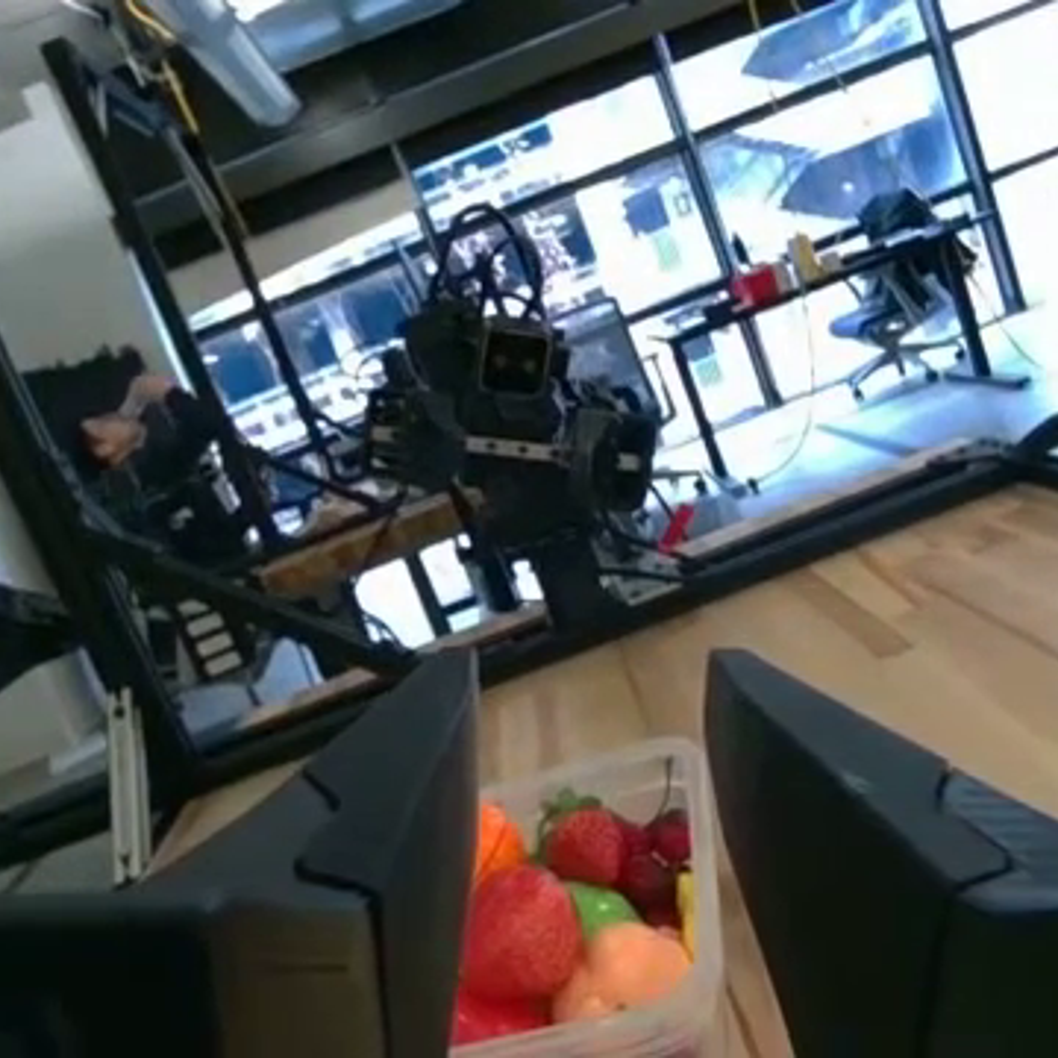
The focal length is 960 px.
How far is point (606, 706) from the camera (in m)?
0.651
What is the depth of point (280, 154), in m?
4.423
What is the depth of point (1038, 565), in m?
0.611
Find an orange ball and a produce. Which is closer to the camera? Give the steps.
Orange ball: at (501, 839), depth ≈ 40.2 cm
Produce: at (524, 924), depth ≈ 32.4 cm
Compare the depths: 32.4 < 40.2
Closer: produce
